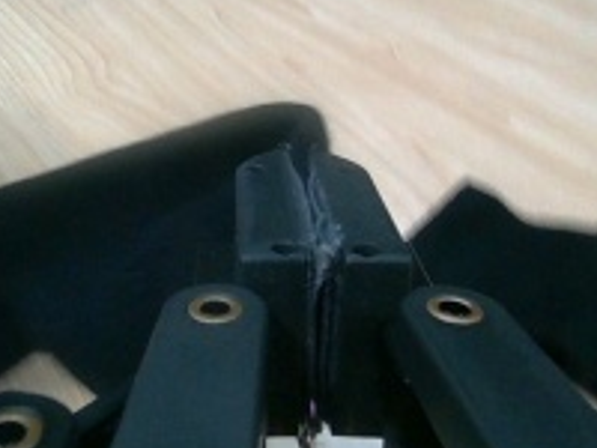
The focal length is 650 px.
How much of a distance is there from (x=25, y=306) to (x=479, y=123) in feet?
0.922

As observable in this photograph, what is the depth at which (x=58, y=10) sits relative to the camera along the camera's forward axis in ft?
1.671

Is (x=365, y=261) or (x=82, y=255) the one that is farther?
(x=82, y=255)

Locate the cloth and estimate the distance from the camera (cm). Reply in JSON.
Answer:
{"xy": [82, 225], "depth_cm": 35.7}

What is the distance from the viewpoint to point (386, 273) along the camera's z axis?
78 millimetres

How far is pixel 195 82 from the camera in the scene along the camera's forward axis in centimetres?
44.1

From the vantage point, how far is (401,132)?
40.0 cm

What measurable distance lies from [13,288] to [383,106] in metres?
0.246

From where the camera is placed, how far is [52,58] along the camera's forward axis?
466 millimetres

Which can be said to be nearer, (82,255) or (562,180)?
(82,255)

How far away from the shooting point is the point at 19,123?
1.377 ft

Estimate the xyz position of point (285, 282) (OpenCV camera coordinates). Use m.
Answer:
(-0.002, 0.007, 0.079)

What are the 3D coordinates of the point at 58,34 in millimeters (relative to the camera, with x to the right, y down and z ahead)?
(-190, -150, 488)

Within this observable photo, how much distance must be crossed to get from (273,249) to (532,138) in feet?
1.130

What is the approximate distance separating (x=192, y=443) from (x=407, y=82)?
401 mm

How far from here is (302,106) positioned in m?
0.419

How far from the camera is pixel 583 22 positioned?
1.533 feet

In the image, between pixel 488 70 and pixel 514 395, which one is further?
pixel 488 70
